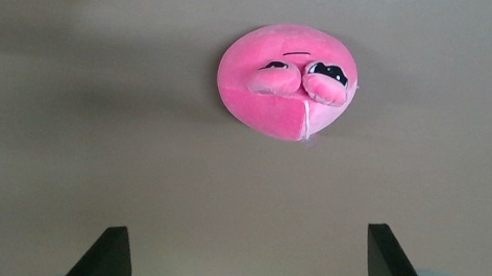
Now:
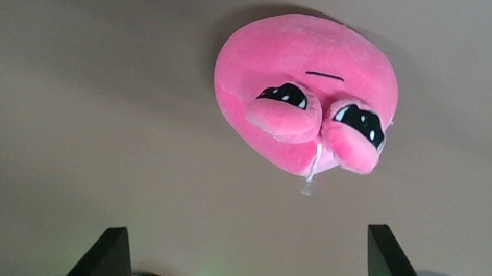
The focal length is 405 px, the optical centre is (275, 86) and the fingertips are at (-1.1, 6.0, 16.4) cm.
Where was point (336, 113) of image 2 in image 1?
[309, 69]
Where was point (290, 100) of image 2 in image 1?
[275, 66]
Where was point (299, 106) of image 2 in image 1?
[283, 67]
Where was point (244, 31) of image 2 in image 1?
[233, 46]
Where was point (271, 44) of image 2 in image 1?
[254, 44]
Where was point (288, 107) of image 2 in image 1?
[275, 69]
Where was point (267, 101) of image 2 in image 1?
[260, 70]
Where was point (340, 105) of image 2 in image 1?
[311, 65]
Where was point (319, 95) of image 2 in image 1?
[295, 64]
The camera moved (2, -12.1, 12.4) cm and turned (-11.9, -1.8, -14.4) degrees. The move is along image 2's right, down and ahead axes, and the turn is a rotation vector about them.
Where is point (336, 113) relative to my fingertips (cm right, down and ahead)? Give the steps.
Match in image 1: (309, 69)
Lens distortion: small
Corrected for the turn = (309, 69) rotated by (11.9, 1.8, 14.4) degrees = (337, -5)
Parallax in y = -5 - 113 = -118 px
Pixels from centre = -5 - 86 = -91 px
Depth = (focal length × move down - pixels from centre × move ahead) / parallax = (405 × (-12.1) - (-91) × 12.4) / (-118) = (-4900.5 - (-1128.4)) / (-118) = -3772.1 / (-118) = 32.0 cm
Right of the camera = (x - centre x) × depth / focal length = (336 - 275) × 32.0 / 405 = 4.8 cm
Down from the camera = (y - centre y) × depth / focal length = (113 - 86) × 32.0 / 405 = 2.1 cm
From the fingertips = (right, down, depth) - fingertips = (4.8, 2.1, 32.0) - (-1.1, 6.0, 16.4) = (5.9, -3.9, 15.6) cm
Between the fingers? no
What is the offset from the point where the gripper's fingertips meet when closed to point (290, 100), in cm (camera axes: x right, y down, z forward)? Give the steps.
Match in image 1: (275, 66)
Lens distortion: small
Corrected for the turn = (275, 66) rotated by (11.9, 1.8, 14.4) degrees = (304, -17)
Parallax in y = -17 - 100 = -117 px
Pixels from centre = -17 - 86 = -103 px
Depth = (focal length × move down - pixels from centre × move ahead) / parallax = (405 × (-12.1) - (-103) × 12.4) / (-117) = (-4900.5 - (-1277.2)) / (-117) = -3623.3 / (-117) = 31.0 cm
Right of the camera = (x - centre x) × depth / focal length = (290 - 275) × 31.0 / 405 = 1.1 cm
Down from the camera = (y - centre y) × depth / focal length = (100 - 86) × 31.0 / 405 = 1.1 cm
From the fingertips = (right, down, depth) - fingertips = (1.1, 1.1, 31.0) - (-1.1, 6.0, 16.4) = (2.2, -4.9, 14.6) cm
Between the fingers? no
